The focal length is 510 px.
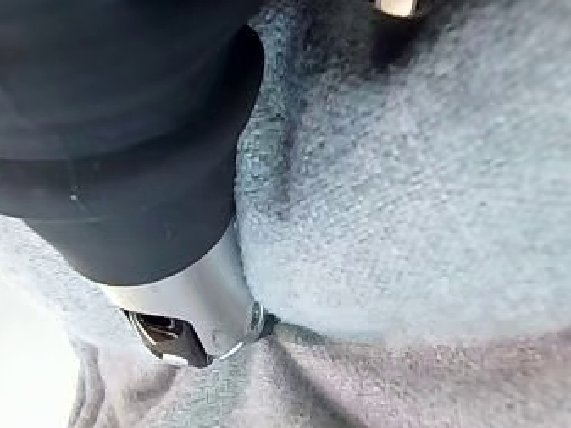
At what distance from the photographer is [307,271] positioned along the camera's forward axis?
7.4 cm

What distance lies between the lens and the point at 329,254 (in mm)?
70

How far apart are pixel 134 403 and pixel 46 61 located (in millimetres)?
97

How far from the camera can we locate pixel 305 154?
0.067 metres

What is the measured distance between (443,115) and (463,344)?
3.2cm

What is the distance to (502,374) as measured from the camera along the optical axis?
0.066 m

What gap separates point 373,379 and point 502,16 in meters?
0.053

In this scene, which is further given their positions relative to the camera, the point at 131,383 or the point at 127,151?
the point at 131,383

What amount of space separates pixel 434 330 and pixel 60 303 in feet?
0.262

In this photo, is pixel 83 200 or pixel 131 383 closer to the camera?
pixel 83 200

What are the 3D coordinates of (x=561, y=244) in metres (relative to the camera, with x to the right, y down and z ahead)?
(0.030, 0.003, 0.057)

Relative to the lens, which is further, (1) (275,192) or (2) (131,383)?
(2) (131,383)

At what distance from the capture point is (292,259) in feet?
0.242

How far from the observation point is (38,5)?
4.1cm

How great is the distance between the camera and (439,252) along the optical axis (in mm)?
64

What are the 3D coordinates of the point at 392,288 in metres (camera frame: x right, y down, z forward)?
(0.014, 0.010, 0.069)

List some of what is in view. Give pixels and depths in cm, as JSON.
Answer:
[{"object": "cloth", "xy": [529, 171], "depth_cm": 5.5}]

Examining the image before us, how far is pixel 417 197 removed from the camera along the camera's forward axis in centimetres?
6.2
